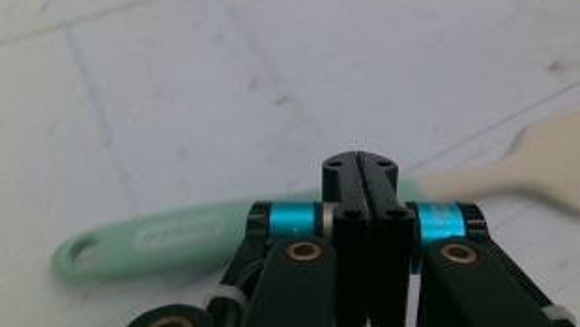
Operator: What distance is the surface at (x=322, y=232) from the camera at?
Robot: It's about 8 cm away.
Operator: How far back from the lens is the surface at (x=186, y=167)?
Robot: 14 cm, roughly.
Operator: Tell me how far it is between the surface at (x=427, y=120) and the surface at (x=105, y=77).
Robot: It's about 12 cm.
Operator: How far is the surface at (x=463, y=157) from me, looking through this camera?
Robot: I'd say 14 cm.
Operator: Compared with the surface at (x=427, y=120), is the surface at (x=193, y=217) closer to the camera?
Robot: Yep.
